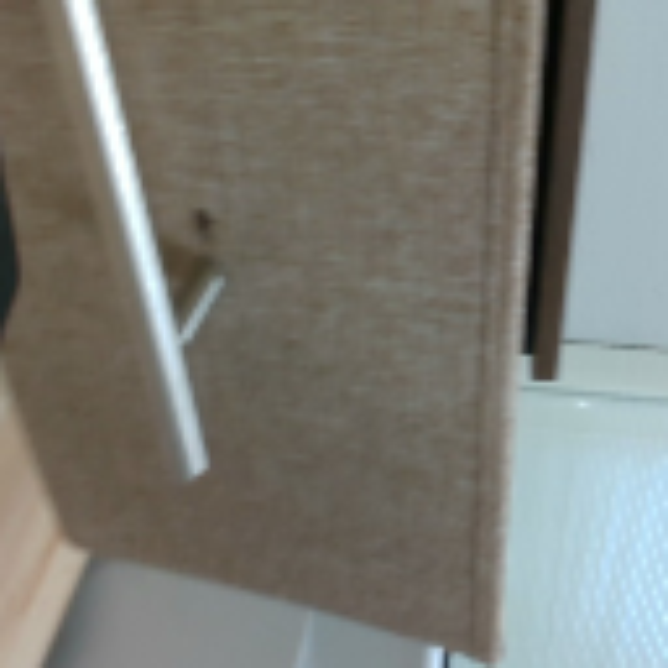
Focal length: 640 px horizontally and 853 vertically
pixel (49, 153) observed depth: 20 centimeters
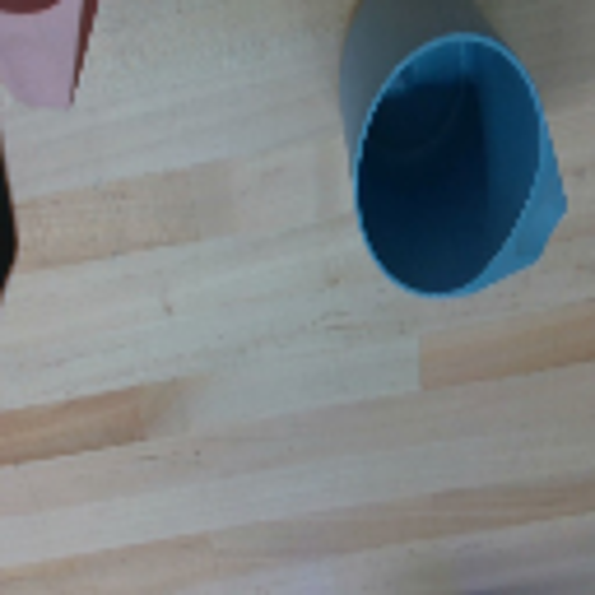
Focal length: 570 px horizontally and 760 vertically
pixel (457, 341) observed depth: 38 centimeters
